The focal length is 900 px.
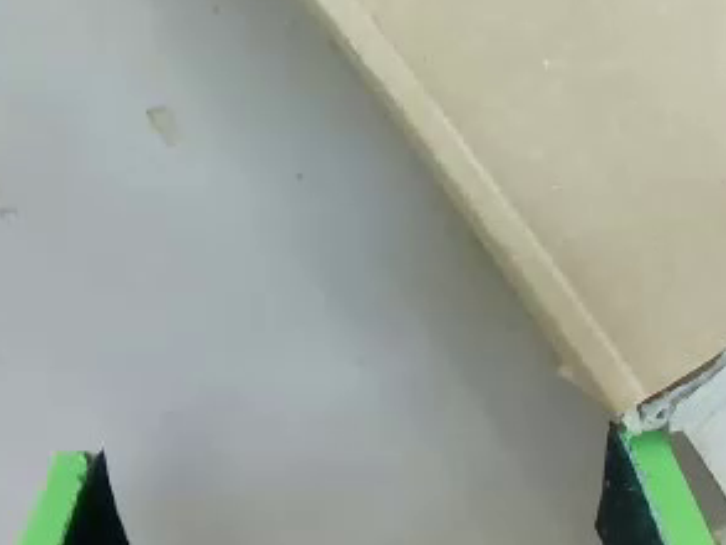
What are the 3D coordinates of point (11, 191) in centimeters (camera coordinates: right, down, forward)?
(-10.5, -2.3, 25.5)

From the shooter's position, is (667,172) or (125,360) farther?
(125,360)

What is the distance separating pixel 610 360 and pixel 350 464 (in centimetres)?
12.3

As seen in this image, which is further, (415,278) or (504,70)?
(415,278)

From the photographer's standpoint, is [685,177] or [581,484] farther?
[581,484]

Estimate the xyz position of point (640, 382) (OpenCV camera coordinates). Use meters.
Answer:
(0.042, 0.017, 0.132)

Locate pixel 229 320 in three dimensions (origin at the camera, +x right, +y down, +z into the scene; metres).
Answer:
(-0.037, 0.014, 0.247)

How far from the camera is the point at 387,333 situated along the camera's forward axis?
9.53 inches

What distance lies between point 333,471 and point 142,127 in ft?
0.37

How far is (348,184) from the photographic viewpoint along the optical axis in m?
0.24

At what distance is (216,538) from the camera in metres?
0.24

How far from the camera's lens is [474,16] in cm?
13.2

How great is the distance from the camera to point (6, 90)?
0.840 feet

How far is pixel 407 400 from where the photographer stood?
241mm

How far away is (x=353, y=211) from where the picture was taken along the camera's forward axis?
0.801ft

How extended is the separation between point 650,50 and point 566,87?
0.01 metres

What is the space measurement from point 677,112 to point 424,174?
0.12m

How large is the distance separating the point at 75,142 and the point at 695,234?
0.614 feet

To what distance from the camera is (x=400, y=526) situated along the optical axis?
0.789 feet

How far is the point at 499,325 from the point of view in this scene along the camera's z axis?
0.24 m
